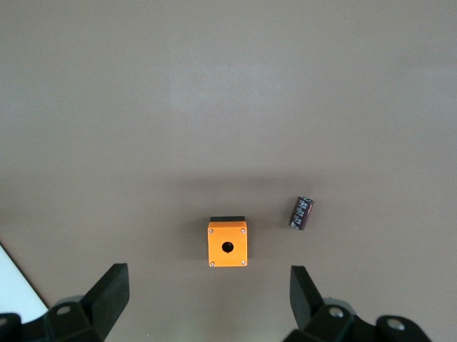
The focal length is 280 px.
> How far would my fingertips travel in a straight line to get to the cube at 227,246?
14.4 inches
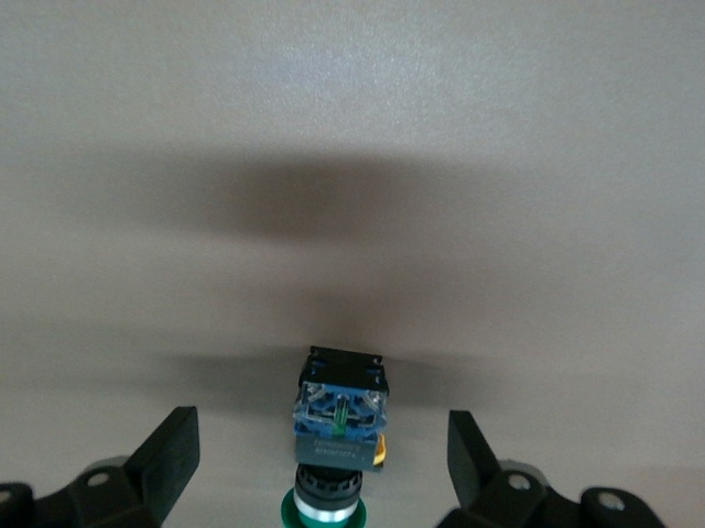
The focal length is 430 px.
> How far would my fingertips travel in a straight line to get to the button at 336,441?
0.4 inches
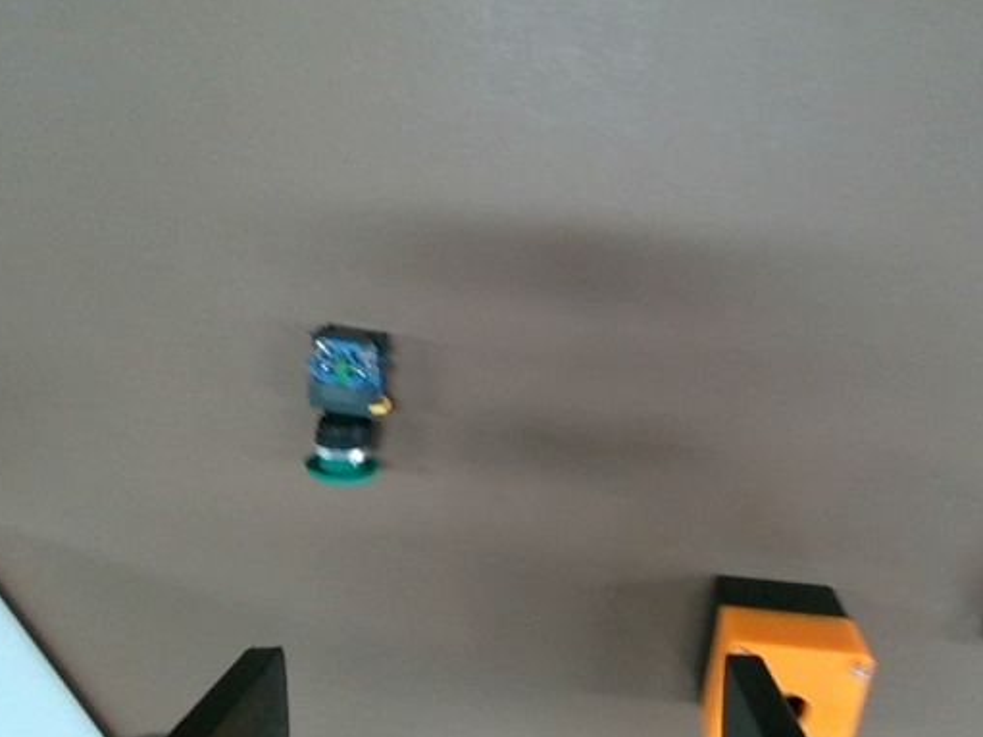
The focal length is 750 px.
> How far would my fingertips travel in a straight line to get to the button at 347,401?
9.4 inches
